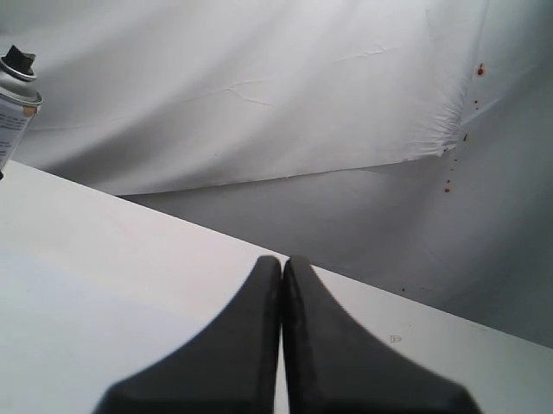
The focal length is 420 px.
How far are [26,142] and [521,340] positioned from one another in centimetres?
120.8

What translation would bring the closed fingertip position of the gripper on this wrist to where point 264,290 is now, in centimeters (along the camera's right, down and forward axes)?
(-0.4, -1.1, -2.6)

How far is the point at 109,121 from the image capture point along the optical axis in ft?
3.500

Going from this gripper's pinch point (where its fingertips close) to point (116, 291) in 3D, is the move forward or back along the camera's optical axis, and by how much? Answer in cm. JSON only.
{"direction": "forward", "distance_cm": 39.7}

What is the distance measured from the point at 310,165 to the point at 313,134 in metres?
0.071

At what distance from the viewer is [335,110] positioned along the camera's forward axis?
921mm

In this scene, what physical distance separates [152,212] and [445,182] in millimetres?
593

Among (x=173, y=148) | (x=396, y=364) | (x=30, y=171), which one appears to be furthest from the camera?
(x=173, y=148)

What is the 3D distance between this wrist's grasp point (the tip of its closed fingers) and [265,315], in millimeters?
38

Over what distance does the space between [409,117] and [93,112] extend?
0.759m

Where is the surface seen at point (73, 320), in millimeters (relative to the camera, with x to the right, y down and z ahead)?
(-212, 138, 450)

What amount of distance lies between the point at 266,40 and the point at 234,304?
0.915 m

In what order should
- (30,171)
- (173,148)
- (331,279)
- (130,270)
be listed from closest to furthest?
(130,270), (331,279), (30,171), (173,148)

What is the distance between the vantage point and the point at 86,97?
3.503ft

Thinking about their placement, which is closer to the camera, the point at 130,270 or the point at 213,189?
the point at 130,270

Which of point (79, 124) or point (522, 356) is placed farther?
point (79, 124)

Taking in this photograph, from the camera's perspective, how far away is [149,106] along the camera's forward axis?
1020mm

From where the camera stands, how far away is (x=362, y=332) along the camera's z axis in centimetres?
7.8

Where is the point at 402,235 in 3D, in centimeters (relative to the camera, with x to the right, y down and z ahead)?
(27.9, 10.4, 94.6)

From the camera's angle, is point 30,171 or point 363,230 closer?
point 30,171

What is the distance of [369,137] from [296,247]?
31.6cm

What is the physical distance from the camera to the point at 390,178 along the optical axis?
923mm

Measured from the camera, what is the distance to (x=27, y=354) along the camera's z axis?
392 millimetres

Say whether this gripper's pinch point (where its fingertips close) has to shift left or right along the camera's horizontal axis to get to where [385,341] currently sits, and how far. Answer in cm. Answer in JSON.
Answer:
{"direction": "right", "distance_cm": 13.9}

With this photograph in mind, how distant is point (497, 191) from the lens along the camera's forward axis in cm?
86.7

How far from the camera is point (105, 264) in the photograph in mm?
568

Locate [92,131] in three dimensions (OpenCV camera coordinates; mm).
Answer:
(-465, -146, 1083)
